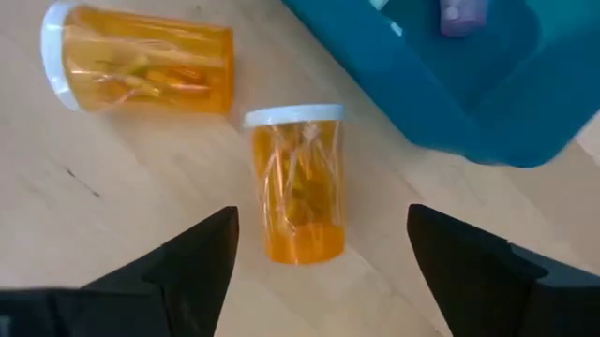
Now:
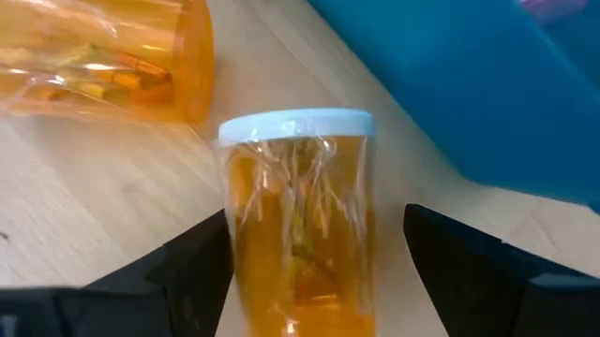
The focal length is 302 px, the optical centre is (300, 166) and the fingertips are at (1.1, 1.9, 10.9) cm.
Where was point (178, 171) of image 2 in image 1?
[213, 145]
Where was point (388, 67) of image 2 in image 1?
[354, 67]
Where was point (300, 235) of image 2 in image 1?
[298, 183]
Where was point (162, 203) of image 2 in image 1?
[202, 167]
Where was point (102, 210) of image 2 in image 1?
[161, 174]
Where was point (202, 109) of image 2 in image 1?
[229, 101]
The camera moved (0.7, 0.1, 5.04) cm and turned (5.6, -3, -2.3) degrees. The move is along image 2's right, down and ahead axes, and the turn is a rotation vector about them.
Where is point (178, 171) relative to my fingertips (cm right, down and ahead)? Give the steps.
In image 1: (213, 145)
Lens distortion: small
Without the rotation = (213, 145) rotated by (-5.6, 3, 2.3) degrees = (230, 172)
Parallax in x = 230 - 178 = 52 px
Pixels from centre = 230 - 300 = -70 px
Depth = (focal length · move right - pixels from centre · move ahead) / parallax = (302 · 0.7 - (-70) · 5.04) / 52 = (211.4 - (-352.8)) / 52 = 564.2 / 52 = 10.9 cm
Right of the camera = (x - centre x) · depth / focal length = (178 - 300) · 10.9 / 302 = -4.4 cm
Down from the camera = (y - centre y) · depth / focal length = (171 - 166) · 10.9 / 302 = 0.2 cm
Offset = (right, down, depth) - fingertips = (-4.4, 0.2, 10.9) - (1.1, 1.9, 10.9) = (-5.5, -1.7, 0.0) cm
Is that point where the fingertips would close? no
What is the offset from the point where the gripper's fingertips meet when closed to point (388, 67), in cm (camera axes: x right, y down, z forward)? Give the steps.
In image 1: (354, 67)
Lens distortion: small
Without the rotation = (354, 67) rotated by (-5.6, 3, 2.3) degrees = (372, 100)
Parallax in y = 100 - 67 = 33 px
Pixels from centre = 100 - 166 = -66 px
Depth = (focal length · move down - pixels from centre · move ahead) / parallax = (302 · 0.1 - (-66) · 5.04) / 33 = (30.2 - (-332.64)) / 33 = 362.84 / 33 = 11.0 cm
Right of the camera = (x - centre x) · depth / focal length = (388 - 300) · 11.0 / 302 = 3.2 cm
Down from the camera = (y - centre y) · depth / focal length = (67 - 166) · 11.0 / 302 = -3.6 cm
Offset = (right, down, depth) - fingertips = (3.2, -3.6, 11.0) - (1.1, 1.9, 10.9) = (2.1, -5.5, 0.1) cm
Is that point where the fingertips would close? no
